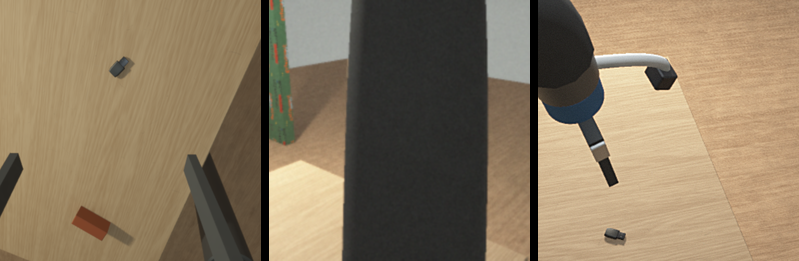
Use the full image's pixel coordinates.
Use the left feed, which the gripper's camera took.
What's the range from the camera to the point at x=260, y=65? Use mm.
953 mm.
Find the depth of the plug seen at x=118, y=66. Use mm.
354 mm.
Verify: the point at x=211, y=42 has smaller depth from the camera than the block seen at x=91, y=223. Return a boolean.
True
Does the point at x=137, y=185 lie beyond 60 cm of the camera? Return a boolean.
False
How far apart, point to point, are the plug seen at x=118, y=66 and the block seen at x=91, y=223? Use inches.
12.2 in.
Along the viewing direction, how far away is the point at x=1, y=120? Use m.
0.431 m.
